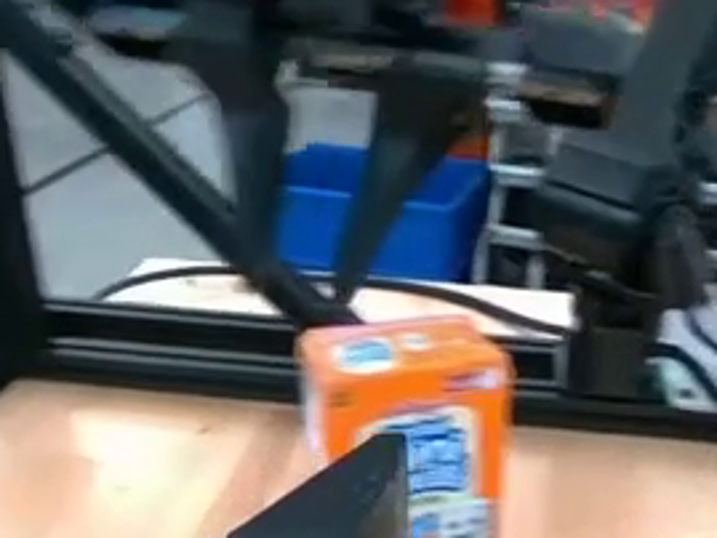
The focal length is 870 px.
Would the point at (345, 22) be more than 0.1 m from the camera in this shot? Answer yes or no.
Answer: yes
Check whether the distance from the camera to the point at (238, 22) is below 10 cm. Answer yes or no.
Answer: no
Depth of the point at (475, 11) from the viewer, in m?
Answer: 2.30 m
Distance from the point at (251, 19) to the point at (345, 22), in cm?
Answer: 3 cm
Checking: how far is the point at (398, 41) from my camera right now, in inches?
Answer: 11 in
